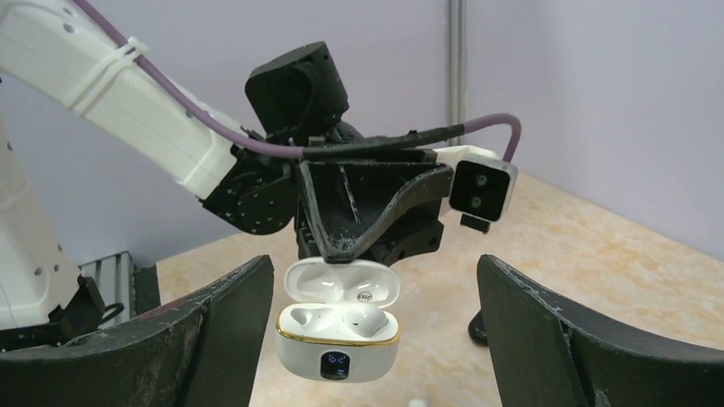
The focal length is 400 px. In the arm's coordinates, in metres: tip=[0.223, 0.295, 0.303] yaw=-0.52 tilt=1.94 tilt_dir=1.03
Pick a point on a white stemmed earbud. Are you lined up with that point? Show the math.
White stemmed earbud: pixel (365, 320)
Spot straight below the gripper: (381, 334)
Error right in the image: about -0.007 m
Error up in the image: about 0.005 m
Image right, in the arm's axes = (cos(yaw), sin(yaw)) = (cos(-0.52), sin(-0.52)) = (0.868, -0.497)
Image up, in the arm's axes = (-sin(yaw), cos(yaw)) = (0.497, 0.868)
Move = error right * image right + error up * image up = -0.007 * (0.868, -0.497) + 0.005 * (0.497, 0.868) = (-0.004, 0.008) m
Target = tip + move = (0.223, 0.295) + (-0.004, 0.008) = (0.219, 0.303) m
Length of the move = sqrt((-0.004)^2 + 0.008^2) = 0.009 m
Lined up (within 0.02 m)? 0.009 < 0.02, so yes
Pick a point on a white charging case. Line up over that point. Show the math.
White charging case: pixel (325, 352)
Spot straight below the gripper: (381, 334)
Error right in the image: about -0.022 m
Error up in the image: about -0.007 m
Image right, in the arm's axes = (cos(yaw), sin(yaw)) = (cos(-0.52), sin(-0.52)) = (0.868, -0.497)
Image up, in the arm's axes = (-sin(yaw), cos(yaw)) = (0.497, 0.868)
Move = error right * image right + error up * image up = -0.022 * (0.868, -0.497) + (-0.007) * (0.497, 0.868) = (-0.023, 0.005) m
Target = tip + move = (0.223, 0.295) + (-0.023, 0.005) = (0.200, 0.300) m
Length of the move = sqrt((-0.023)^2 + 0.005^2) = 0.024 m
Lined up before moving (within 0.02 m)? 0.024 >= 0.02, so no
